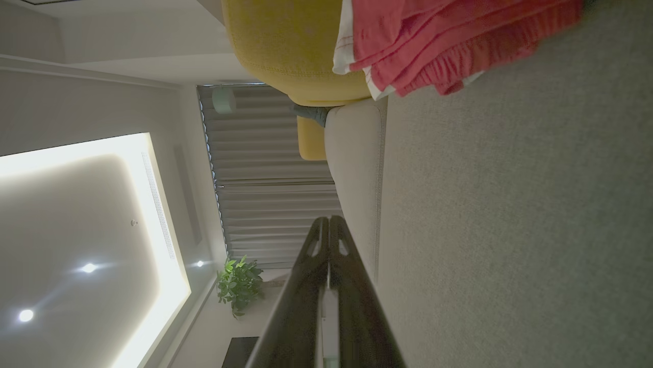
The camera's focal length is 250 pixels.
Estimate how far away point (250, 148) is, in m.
3.83
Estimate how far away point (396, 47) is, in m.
0.14
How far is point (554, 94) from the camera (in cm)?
11.6
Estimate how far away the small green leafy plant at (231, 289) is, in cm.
383.0
